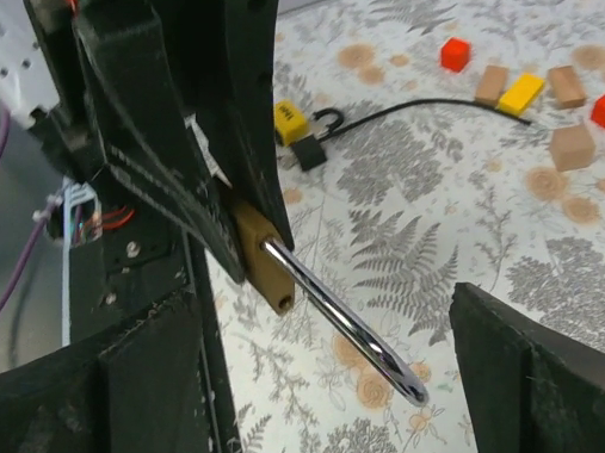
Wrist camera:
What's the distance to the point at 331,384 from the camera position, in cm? 42.6 centimetres
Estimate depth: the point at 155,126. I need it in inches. 6.7 inches
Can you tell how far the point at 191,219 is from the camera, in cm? 21.6 centimetres
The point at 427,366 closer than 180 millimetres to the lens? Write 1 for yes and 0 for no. 0
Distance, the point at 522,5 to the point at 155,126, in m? 0.598 metres
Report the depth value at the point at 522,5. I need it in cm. 61.8 centimetres
